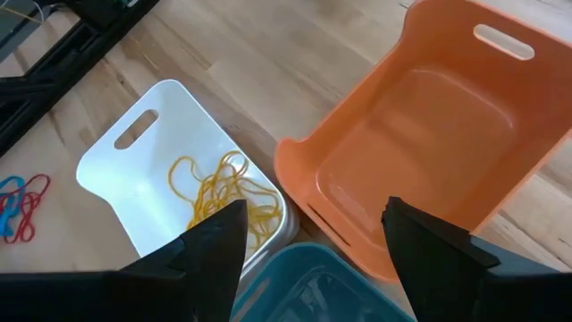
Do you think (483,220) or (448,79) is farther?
(448,79)

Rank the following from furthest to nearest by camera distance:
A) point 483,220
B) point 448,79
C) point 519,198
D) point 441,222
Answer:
point 448,79
point 519,198
point 483,220
point 441,222

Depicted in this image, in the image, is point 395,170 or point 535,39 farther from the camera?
point 395,170

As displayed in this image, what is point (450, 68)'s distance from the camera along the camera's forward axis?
11.04 inches

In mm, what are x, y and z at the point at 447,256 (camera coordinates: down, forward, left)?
(23, 69, -37)

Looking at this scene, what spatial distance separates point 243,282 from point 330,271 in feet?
0.275

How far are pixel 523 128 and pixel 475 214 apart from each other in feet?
0.347

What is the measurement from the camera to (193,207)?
321mm

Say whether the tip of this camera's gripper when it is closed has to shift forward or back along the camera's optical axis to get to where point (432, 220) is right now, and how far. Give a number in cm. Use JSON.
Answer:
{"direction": "back", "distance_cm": 2.4}

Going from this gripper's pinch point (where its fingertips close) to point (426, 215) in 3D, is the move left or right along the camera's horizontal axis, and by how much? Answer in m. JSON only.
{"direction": "right", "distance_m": 0.031}

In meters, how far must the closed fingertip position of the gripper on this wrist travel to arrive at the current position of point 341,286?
0.179

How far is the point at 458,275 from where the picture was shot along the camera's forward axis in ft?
0.214

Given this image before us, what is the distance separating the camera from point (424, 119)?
0.283 meters

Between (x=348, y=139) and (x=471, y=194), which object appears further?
(x=348, y=139)

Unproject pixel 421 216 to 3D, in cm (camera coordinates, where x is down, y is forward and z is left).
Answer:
(1.7, 8.8, -3.9)

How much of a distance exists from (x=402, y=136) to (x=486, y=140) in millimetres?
72

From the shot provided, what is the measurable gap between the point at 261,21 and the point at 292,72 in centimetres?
9.9

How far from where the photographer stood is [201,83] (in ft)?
1.246

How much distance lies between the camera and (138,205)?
32.4 centimetres

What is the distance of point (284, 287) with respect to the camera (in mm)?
255

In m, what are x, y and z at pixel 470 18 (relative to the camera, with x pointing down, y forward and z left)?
(-0.115, 0.232, -0.143)

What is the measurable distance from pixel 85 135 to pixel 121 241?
0.576 ft

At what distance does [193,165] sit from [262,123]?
0.094m

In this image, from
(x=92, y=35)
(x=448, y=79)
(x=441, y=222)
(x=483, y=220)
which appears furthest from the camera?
(x=92, y=35)

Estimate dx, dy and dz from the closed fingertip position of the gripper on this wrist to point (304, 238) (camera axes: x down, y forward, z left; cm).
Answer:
(5.8, 18.1, -0.1)

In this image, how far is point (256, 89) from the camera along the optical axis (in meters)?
0.353

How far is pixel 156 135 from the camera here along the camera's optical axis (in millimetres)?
322
